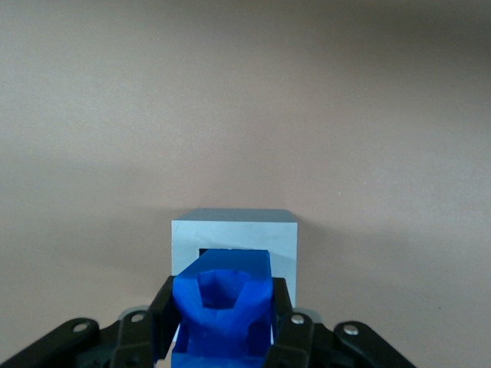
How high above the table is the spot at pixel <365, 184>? 0.0 cm
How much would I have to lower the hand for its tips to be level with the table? 13.3 cm
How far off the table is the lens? 28.5 cm
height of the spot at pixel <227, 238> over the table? 7.7 cm
